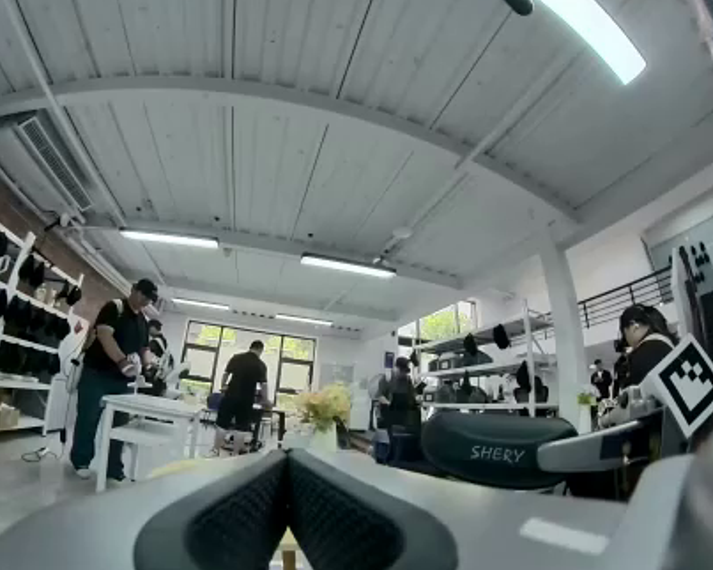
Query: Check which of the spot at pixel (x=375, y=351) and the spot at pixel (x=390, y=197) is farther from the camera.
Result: the spot at pixel (x=375, y=351)
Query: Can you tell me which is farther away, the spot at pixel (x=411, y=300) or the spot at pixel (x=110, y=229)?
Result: the spot at pixel (x=411, y=300)
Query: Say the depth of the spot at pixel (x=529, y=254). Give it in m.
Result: 3.40m
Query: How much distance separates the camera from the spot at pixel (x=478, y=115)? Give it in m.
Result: 1.94m
